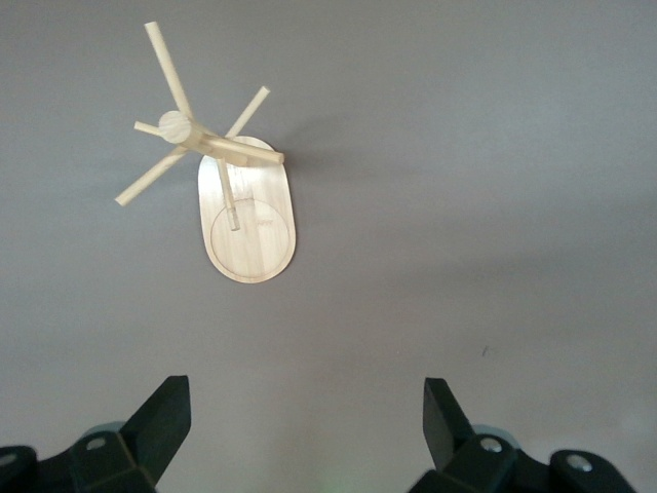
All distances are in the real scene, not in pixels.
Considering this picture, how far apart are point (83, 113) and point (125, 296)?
0.908 ft

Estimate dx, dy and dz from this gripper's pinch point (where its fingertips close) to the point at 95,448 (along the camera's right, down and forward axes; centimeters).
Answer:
(-5.1, -1.1, -6.3)

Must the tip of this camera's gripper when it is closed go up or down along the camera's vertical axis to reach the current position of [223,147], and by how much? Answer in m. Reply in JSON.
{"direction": "up", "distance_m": 0.151}

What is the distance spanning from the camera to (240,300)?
0.62 metres

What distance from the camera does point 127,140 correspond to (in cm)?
58.3

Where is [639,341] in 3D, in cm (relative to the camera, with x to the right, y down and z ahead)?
(52.3, 15.4, 67.1)

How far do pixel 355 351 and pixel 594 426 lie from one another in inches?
17.60

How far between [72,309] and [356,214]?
1.529 ft

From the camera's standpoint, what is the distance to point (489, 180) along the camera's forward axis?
2.029 ft

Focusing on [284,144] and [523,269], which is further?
[523,269]

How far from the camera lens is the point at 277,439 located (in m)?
0.66

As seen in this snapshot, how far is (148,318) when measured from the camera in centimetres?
62.2

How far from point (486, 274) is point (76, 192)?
0.64 metres

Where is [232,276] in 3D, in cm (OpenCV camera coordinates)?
(-15.2, 3.9, 60.8)

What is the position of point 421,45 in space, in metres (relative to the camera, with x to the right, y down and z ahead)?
(0.133, -0.303, 0.585)

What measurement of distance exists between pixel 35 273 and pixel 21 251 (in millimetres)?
39

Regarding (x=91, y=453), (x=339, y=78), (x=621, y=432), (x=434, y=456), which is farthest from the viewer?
(x=621, y=432)

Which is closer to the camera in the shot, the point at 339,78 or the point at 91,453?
the point at 91,453

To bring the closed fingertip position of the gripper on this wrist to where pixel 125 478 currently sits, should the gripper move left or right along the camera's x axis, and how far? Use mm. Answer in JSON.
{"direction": "left", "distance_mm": 34}

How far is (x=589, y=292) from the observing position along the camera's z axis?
653 millimetres

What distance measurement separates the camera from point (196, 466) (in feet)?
2.18

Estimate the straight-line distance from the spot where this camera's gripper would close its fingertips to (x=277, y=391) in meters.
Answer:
0.52

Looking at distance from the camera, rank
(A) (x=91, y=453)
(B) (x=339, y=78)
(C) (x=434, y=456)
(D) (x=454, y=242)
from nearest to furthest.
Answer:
(A) (x=91, y=453) → (C) (x=434, y=456) → (B) (x=339, y=78) → (D) (x=454, y=242)

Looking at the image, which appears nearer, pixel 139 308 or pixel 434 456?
pixel 434 456

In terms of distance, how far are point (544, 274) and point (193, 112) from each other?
604 mm

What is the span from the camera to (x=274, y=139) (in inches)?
23.32

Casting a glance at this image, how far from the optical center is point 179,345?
63.1cm
